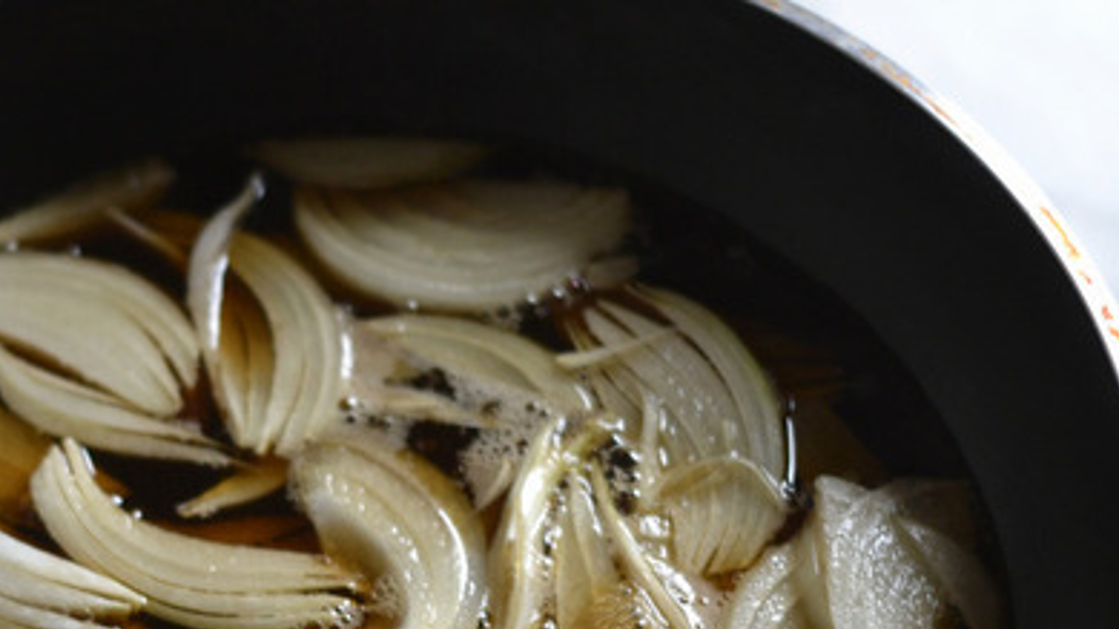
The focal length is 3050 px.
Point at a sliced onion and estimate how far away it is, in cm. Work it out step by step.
Position in the image: (466, 239)
Edges: (305, 239), (626, 234)
Size in the image = √((626 − 305)² + (239 − 234)²) = 321 px
True size ≈ 6.1 cm
Depth = focal length × true size / size in the image = 3050 × 6.1 / 321 = 58.0 cm
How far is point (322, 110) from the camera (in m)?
0.59
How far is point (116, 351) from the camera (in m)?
0.56
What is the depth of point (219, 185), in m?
0.59
